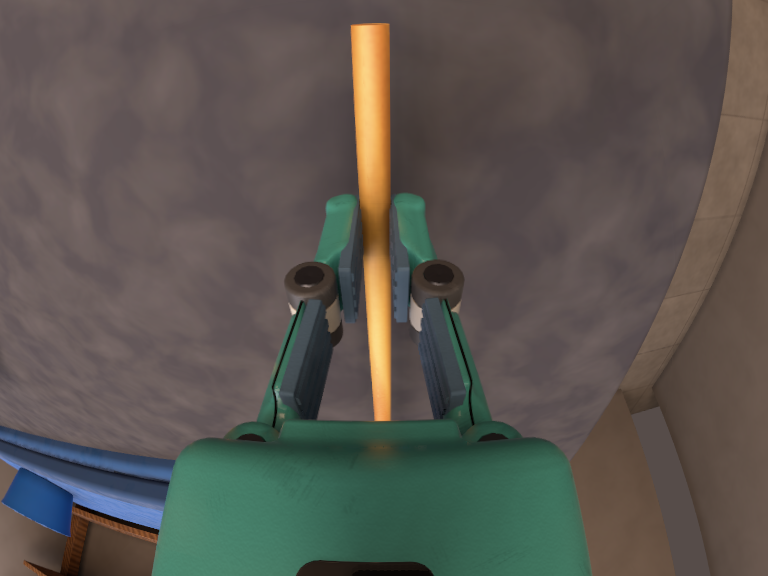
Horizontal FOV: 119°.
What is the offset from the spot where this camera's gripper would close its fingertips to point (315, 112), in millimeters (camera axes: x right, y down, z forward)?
(-26, -56, 6)

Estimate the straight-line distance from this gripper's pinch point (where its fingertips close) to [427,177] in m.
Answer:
0.049

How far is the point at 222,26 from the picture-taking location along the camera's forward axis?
0.112m

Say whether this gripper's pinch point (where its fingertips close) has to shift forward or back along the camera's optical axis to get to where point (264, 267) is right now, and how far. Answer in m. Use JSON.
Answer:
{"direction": "forward", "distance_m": 0.064}

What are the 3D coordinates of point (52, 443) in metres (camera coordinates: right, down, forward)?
(-0.678, 0.318, 0.495)

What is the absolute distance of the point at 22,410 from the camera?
41.7 cm

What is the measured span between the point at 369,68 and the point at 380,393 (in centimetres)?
17.7

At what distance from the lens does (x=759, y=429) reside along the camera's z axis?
3.122 ft

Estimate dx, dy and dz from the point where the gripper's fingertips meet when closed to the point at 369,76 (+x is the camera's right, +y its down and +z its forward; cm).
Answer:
(-0.1, -4.5, -3.8)

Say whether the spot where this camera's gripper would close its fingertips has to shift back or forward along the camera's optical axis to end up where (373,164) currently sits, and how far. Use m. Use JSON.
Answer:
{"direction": "back", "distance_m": 0.018}

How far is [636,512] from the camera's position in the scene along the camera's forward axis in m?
1.404

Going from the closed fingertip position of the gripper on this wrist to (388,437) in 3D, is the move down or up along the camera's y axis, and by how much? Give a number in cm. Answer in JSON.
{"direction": "down", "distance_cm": 4.3}

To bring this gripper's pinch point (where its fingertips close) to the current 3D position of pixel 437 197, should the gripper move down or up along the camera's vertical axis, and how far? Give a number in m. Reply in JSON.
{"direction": "up", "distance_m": 0.026}

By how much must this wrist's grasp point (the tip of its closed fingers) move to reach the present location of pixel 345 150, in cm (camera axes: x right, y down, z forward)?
(-1.4, -4.3, 1.9)

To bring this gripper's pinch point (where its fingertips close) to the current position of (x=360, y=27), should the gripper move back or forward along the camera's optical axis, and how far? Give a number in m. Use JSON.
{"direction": "back", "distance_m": 0.048}

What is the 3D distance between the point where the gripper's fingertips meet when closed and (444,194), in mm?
54

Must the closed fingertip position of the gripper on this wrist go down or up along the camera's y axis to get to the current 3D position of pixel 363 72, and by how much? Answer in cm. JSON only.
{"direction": "up", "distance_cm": 4.6}

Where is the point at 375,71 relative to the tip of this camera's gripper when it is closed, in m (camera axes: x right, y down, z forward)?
(0.000, -0.047, -0.039)
